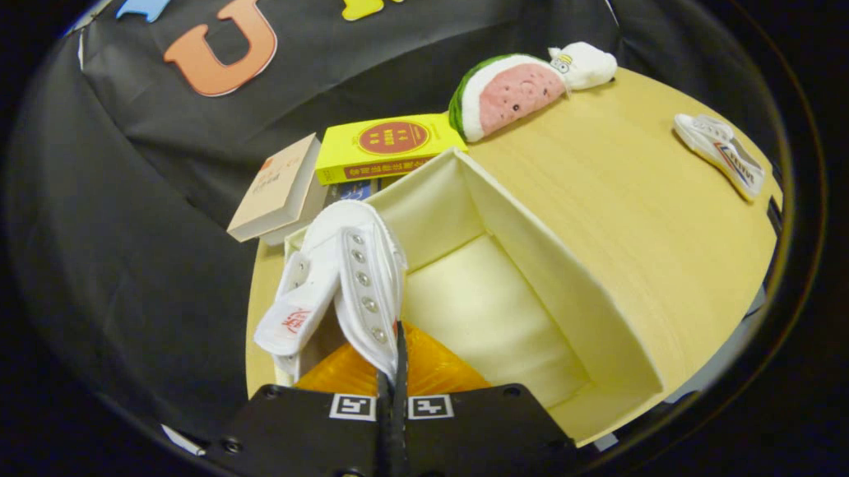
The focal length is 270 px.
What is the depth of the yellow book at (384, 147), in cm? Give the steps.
Real size ≈ 25.9 cm
Edges: (318, 156), (460, 137)
Size in the image = √((460 - 318)² + (156 - 137)²) = 143 px
Depth = focal length · real size / size in the image = 270 · 25.9 / 143 = 48.9 cm
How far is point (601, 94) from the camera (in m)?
0.45
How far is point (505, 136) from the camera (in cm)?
48.2
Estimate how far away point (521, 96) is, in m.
0.43
